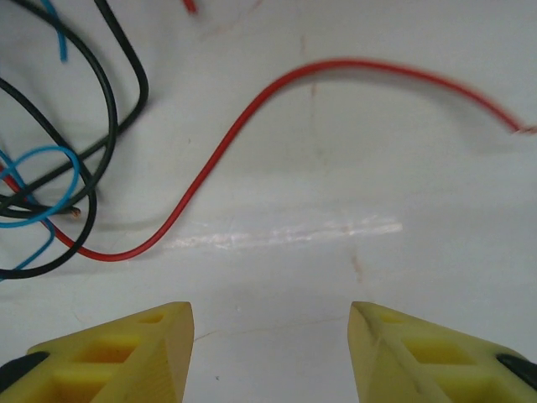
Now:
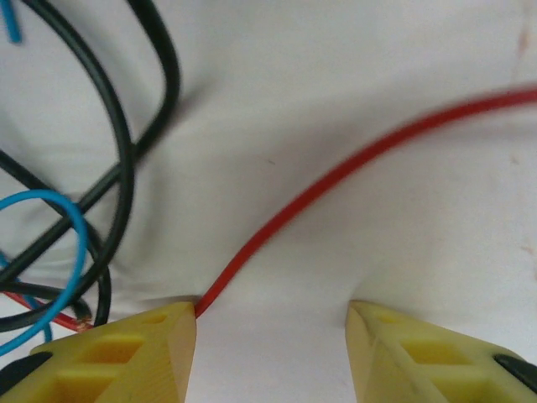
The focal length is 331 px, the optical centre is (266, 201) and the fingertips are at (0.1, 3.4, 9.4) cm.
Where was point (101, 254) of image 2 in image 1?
[90, 181]
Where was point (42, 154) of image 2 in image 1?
[66, 126]
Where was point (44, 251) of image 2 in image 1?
[50, 180]
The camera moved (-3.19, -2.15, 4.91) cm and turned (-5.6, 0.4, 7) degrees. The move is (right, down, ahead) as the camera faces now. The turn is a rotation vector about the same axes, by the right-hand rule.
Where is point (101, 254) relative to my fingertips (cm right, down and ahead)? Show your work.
Same point in image 1: (90, 181)
Lens distortion: small
Corrected for the turn = (90, 181) rotated by (5.6, -0.4, -7) degrees = (83, 170)
Parallax in y = 170 - 254 = -84 px
Pixels from centre = 170 - 201 = -31 px
Depth = (focal length * move down - pixels from centre * move ahead) / parallax = (331 * (-2.15) - (-31) * 4.91) / (-84) = (-711.65 - (-152.21)) / (-84) = -559.44 / (-84) = 6.7 cm
Right of the camera = (x - centre x) * depth / focal length = (101 - 266) * 6.7 / 331 = -3.3 cm
Down from the camera = (y - centre y) * depth / focal length = (254 - 201) * 6.7 / 331 = 1.1 cm
Offset = (right, down, depth) - fingertips = (-3.3, 1.1, 6.7) - (0.1, 3.4, 9.4) = (-3.4, -2.3, -2.7) cm
Would closing now pinch that exact spot? no
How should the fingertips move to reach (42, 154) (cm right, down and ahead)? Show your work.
Same point in image 1: (66, 126)
Lens distortion: small
Corrected for the turn = (66, 126) rotated by (5.6, -0.4, -7) degrees = (48, 117)
Parallax in y = 117 - 154 = -37 px
Pixels from centre = 117 - 201 = -84 px
Depth = (focal length * move down - pixels from centre * move ahead) / parallax = (331 * (-2.15) - (-84) * 4.91) / (-37) = (-711.65 - (-412.44)) / (-37) = -299.21 / (-37) = 8.1 cm
Right of the camera = (x - centre x) * depth / focal length = (42 - 266) * 8.1 / 331 = -5.5 cm
Down from the camera = (y - centre y) * depth / focal length = (154 - 201) * 8.1 / 331 = -1.2 cm
Offset = (right, down, depth) - fingertips = (-5.5, -1.2, 8.1) - (0.1, 3.4, 9.4) = (-5.6, -4.6, -1.3) cm
Would closing now pinch that exact spot? no
